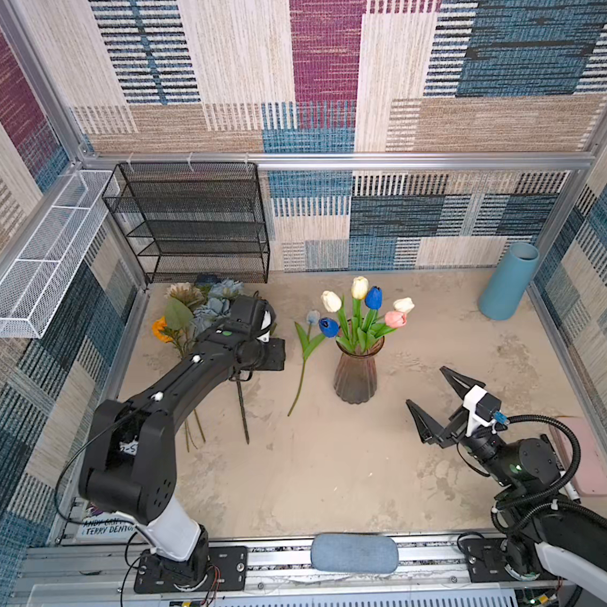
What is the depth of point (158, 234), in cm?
112.5
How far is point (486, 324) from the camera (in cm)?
112.4
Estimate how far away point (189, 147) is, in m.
0.957
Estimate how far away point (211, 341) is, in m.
0.645
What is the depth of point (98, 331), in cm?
103.2
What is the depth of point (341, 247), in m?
1.217
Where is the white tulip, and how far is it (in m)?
(404, 304), 0.839 m
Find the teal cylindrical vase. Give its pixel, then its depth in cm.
(506, 292), 106.7 cm
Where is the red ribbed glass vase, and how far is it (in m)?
(355, 382), 0.926 m
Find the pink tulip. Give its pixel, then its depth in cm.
(393, 319), 74.2 cm
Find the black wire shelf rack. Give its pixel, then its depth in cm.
(177, 218), 112.0 cm
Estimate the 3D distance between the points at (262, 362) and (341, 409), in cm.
25.4
